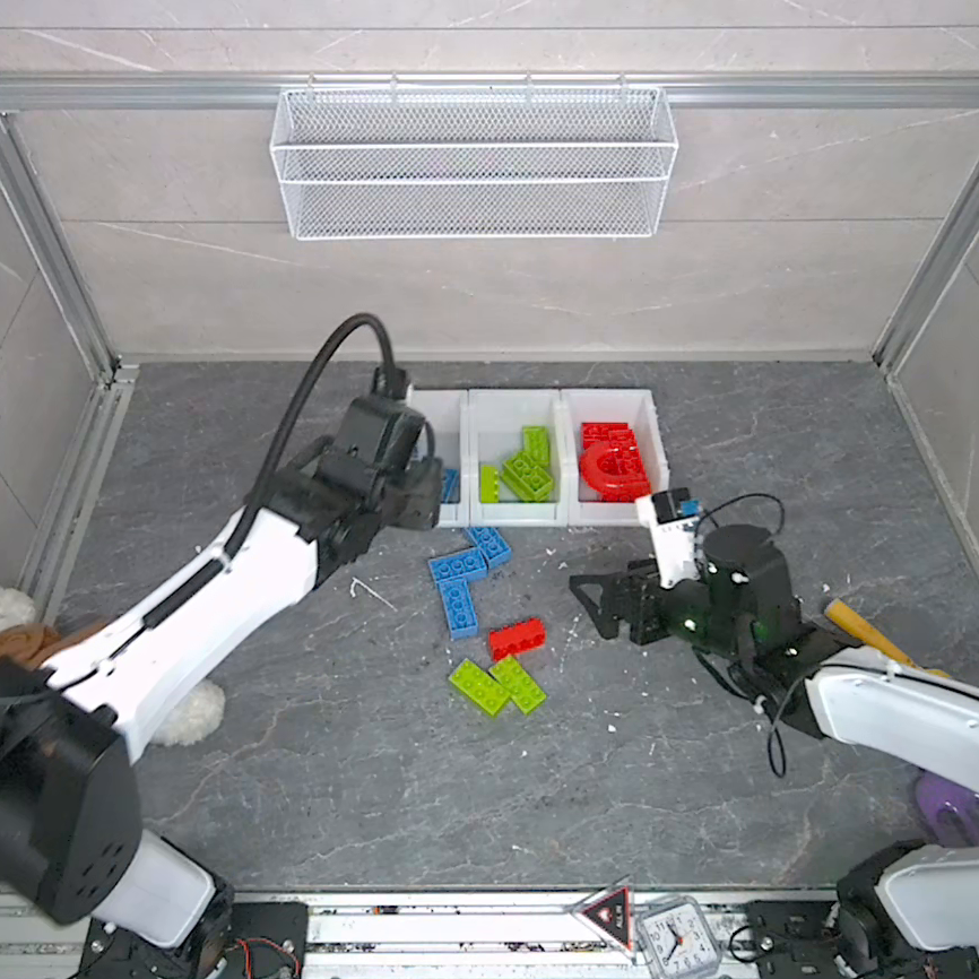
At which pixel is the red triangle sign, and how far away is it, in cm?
(617, 907), 76.9 cm
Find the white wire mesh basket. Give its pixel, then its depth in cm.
(601, 173), 89.9 cm
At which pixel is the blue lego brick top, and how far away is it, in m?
(495, 547), 1.006 m
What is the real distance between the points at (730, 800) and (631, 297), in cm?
67.3
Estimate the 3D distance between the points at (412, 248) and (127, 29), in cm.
41.3
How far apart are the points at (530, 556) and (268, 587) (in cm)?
49.9
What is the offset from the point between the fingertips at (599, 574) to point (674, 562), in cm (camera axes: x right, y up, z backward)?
5.7, 2.8, 8.9
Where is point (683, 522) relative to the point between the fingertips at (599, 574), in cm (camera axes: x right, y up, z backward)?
6.4, 6.7, 9.7
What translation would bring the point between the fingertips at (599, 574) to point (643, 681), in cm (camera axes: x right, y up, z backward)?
5.4, -12.3, -3.1
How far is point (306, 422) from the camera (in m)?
1.159
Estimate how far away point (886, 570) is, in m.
1.013
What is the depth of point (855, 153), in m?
1.014
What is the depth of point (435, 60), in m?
0.924
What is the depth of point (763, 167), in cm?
103.3
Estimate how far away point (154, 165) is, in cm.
101.9
